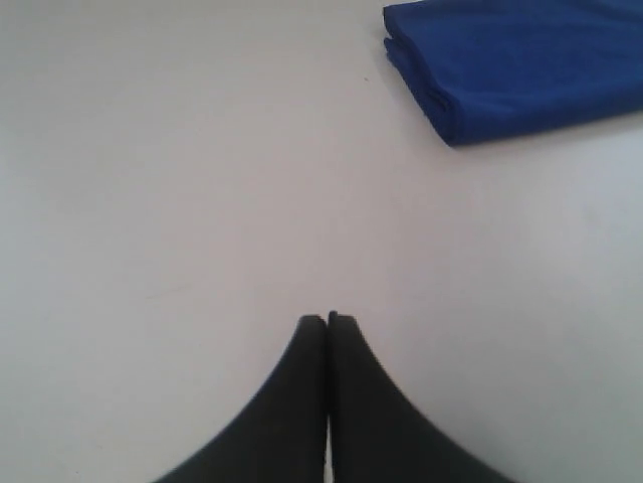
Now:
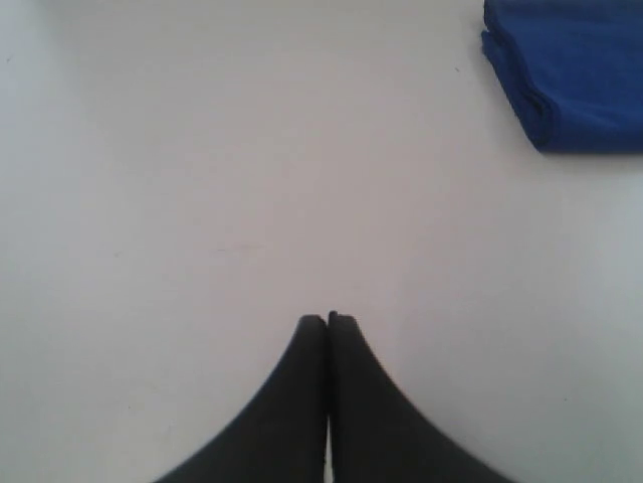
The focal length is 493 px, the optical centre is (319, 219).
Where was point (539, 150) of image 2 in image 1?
[449, 145]
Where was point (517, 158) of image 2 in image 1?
[430, 156]
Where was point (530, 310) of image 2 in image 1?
[458, 301]
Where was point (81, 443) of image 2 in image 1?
out of view
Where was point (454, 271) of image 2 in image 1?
[383, 275]
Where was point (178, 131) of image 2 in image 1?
[95, 181]
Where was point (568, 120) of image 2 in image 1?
[469, 113]
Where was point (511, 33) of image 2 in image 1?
[411, 37]
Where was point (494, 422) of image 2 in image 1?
[436, 417]
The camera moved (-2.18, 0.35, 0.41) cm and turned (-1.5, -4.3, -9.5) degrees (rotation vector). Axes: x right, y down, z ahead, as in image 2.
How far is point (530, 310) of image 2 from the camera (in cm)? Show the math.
In image 1: (458, 301)
Lens distortion: small
Corrected for the turn = (458, 301) rotated by (1.5, 4.3, 9.5) degrees = (483, 315)
Shift in x = 483 - 530 = -47 px
Pixels from centre = 483 - 319 = 164 px
Depth = (focal length · move right - pixels from centre · move ahead) / shift = (493 · (-2.18) - 164 · 0.41) / (-47) = (-1074.74 - 67.24) / (-47) = -1141.98 / (-47) = 24.3 cm
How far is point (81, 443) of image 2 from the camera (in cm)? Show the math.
In image 1: out of view, so can't triangulate
Depth ≈ 21.2 cm
